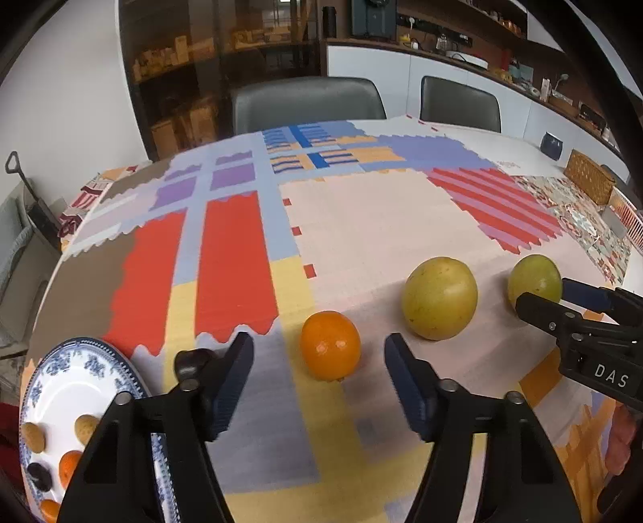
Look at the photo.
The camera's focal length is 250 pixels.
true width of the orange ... 1.2 inches.
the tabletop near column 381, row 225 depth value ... 8.6 inches.
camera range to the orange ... 4.6 inches.
